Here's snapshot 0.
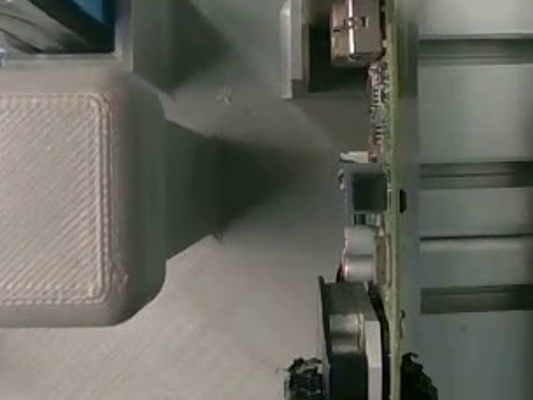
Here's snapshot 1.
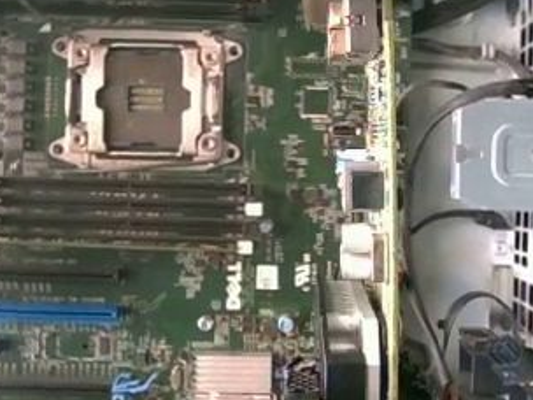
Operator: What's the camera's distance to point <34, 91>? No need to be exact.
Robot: 38 centimetres
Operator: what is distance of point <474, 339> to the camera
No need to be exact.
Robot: 31 centimetres
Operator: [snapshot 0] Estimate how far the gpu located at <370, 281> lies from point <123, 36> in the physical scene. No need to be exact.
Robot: 9 centimetres
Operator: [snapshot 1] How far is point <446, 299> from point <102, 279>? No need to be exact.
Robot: 19 centimetres
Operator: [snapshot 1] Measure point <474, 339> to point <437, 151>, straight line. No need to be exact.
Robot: 11 centimetres
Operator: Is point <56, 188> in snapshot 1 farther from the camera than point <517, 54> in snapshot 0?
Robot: yes
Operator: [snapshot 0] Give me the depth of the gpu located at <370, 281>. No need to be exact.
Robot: 15 centimetres
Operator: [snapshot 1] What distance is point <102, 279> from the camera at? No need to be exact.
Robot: 38 centimetres
